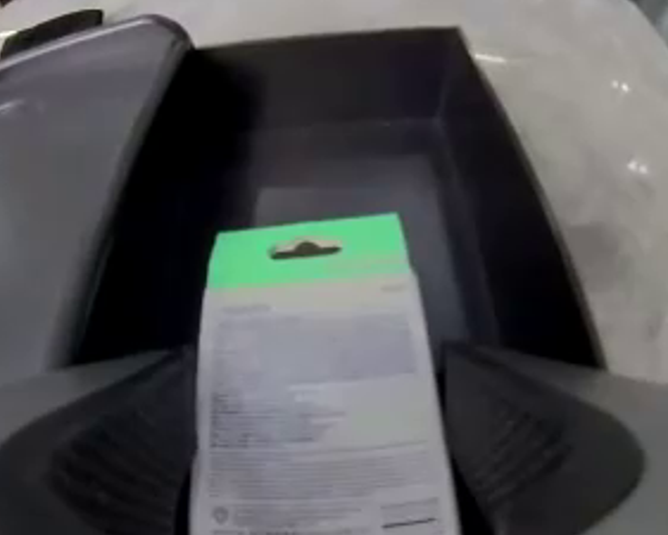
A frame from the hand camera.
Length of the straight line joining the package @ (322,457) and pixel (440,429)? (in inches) 1.2 inches
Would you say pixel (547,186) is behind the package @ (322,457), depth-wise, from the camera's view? Yes
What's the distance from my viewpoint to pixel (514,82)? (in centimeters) 18.3 centimeters
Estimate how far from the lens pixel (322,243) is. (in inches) 4.2 inches
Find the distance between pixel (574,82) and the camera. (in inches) 7.0 inches
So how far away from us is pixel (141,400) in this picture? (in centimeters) 6.9 centimeters
